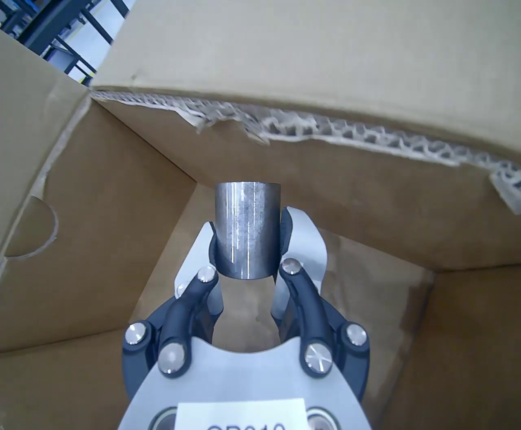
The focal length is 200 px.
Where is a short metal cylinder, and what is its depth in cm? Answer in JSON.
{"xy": [248, 211], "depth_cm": 10.1}
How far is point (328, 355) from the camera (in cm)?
6.1
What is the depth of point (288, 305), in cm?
8.5
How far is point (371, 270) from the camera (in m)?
0.187
